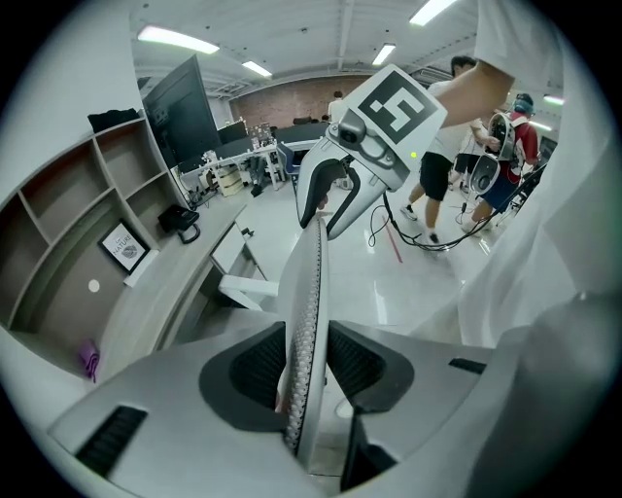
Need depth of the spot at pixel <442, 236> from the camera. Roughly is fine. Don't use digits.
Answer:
One hundred twenty-four centimetres.
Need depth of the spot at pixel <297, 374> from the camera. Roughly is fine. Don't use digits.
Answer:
Eight centimetres.
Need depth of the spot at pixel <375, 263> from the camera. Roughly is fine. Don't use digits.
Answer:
One hundred sixteen centimetres.
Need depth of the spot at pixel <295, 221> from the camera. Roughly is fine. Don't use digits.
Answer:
One hundred seventy-five centimetres.
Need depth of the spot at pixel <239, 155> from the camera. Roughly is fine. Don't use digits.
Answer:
Two hundred thirteen centimetres.
